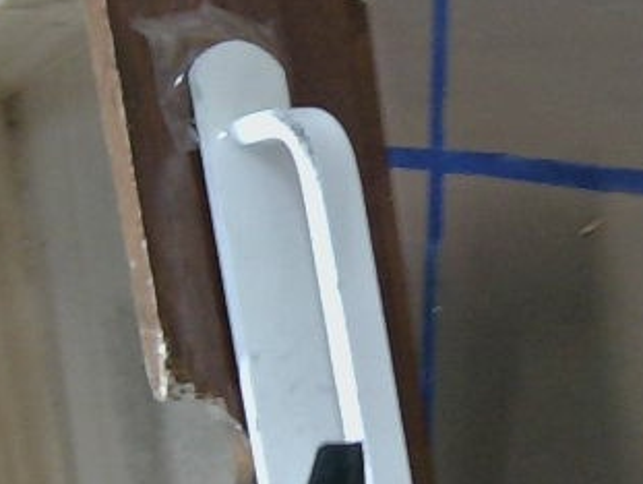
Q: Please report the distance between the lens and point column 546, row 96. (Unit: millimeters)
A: 371
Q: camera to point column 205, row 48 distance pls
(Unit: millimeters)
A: 257
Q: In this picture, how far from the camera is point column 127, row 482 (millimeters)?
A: 374
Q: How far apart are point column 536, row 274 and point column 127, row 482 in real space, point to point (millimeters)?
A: 177
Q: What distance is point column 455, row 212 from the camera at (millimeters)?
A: 418
